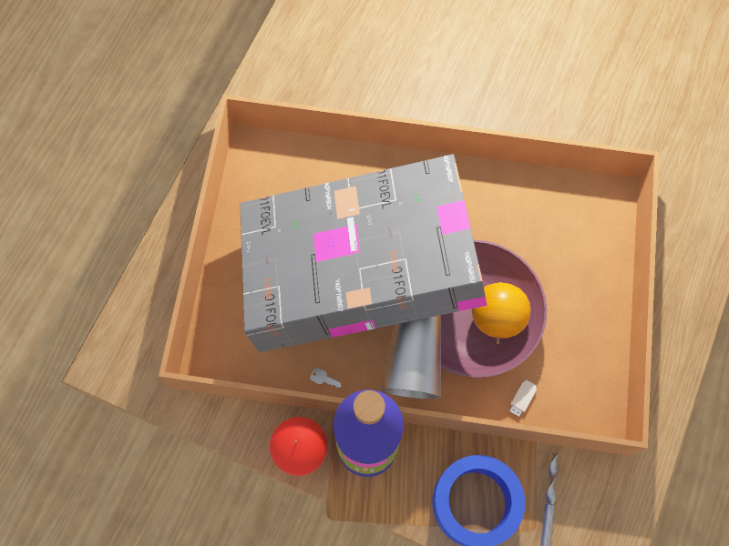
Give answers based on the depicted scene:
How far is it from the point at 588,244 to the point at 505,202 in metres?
0.128

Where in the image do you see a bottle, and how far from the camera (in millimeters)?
[367,432], 871 millimeters

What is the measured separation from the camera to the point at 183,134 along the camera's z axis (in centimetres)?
207.2

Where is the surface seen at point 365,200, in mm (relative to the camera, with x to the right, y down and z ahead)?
(2, -91, 1077)

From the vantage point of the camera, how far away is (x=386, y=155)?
123.1 centimetres

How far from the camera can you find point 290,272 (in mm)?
1041

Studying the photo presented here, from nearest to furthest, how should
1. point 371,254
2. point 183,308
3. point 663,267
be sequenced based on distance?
point 371,254
point 183,308
point 663,267

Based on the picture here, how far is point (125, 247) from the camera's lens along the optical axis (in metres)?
1.978

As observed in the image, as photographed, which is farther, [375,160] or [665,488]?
[375,160]

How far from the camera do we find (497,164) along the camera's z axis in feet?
4.026

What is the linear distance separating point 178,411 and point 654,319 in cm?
64.7

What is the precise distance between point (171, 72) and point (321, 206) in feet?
3.929

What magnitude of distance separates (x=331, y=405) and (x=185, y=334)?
22.2 centimetres

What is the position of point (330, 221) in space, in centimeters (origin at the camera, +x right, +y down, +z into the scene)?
(-4.3, -6.4, 107.1)

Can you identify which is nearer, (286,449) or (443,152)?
(286,449)

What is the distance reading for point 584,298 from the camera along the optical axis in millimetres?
1163

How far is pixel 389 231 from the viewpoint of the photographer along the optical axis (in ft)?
3.421

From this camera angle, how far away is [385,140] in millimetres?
1225

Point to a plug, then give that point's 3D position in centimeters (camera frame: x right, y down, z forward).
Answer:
[522, 398], at (20.5, 16.3, 111.0)
